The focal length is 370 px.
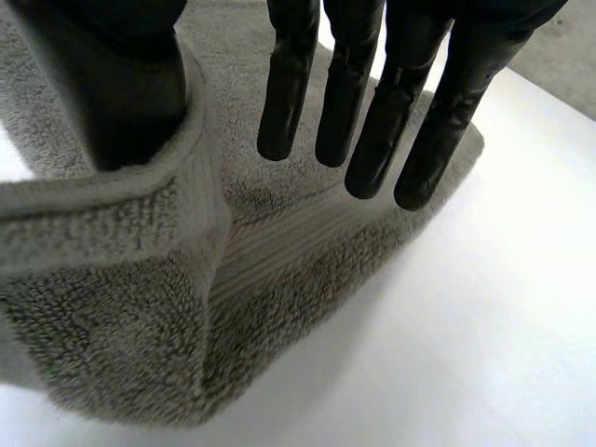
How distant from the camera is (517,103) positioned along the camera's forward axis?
19.12 inches

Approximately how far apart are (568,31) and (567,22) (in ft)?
0.04

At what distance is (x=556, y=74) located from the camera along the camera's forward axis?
1.737ft

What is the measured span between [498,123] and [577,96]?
0.20m

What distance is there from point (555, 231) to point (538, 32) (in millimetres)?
366

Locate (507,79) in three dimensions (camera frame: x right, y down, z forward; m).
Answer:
(0.311, -0.205, 0.530)

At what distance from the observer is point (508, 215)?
1.051 feet

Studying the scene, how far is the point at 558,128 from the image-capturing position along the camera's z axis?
47.1 cm

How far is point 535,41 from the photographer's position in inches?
20.84

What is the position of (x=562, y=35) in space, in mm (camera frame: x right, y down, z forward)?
(374, -259, 509)

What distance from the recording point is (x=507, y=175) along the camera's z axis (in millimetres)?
366

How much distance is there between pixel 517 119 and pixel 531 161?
3.46 inches

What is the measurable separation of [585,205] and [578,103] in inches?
10.05

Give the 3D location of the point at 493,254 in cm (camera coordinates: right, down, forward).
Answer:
(15.3, 2.6, 28.2)

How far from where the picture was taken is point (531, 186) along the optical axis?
36.3 centimetres

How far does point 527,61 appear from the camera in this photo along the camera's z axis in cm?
54.5

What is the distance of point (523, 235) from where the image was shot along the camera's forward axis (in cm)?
30.7
